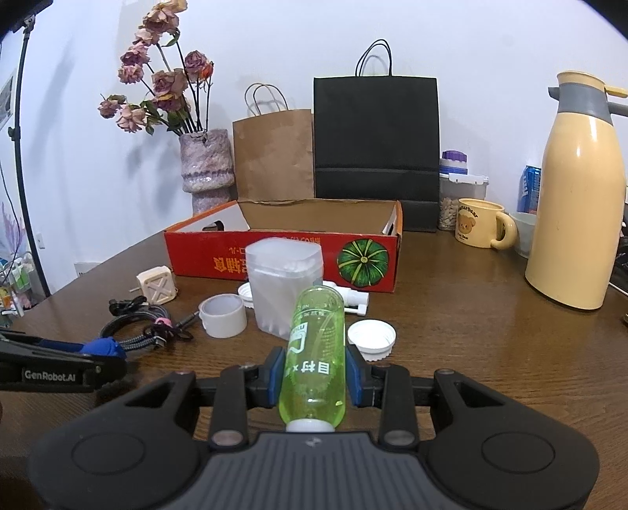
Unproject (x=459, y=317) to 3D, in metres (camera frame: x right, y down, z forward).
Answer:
(0.153, 0.036, 0.282)

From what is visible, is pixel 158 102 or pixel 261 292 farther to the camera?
pixel 158 102

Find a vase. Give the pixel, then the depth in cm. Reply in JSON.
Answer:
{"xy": [206, 169], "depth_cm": 60.8}

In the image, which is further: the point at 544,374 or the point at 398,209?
the point at 398,209

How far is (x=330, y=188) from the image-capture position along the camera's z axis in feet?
1.901

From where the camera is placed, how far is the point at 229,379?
0.085m

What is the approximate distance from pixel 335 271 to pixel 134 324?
0.249 m

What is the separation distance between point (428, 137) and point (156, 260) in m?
0.572

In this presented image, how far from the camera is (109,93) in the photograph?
0.658 metres

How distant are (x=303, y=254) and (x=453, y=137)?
0.574 meters

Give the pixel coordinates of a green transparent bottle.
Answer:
(316, 353)

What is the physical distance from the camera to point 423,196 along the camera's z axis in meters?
0.543

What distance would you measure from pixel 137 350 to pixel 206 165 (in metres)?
0.498

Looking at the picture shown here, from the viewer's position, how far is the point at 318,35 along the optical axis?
0.518 meters

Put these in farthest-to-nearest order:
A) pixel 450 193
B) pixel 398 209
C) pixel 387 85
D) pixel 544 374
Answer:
pixel 450 193 > pixel 387 85 > pixel 398 209 > pixel 544 374

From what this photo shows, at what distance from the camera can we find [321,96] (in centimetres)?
50.5

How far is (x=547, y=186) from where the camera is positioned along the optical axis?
0.913ft

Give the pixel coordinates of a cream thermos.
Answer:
(577, 200)

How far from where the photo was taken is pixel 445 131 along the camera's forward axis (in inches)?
22.47

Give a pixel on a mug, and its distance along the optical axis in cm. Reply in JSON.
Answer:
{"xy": [481, 228], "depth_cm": 46.2}

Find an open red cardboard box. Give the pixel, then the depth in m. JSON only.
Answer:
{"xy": [209, 254], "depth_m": 0.378}

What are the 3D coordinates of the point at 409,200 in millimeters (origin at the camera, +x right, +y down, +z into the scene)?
(191, -169, 553)
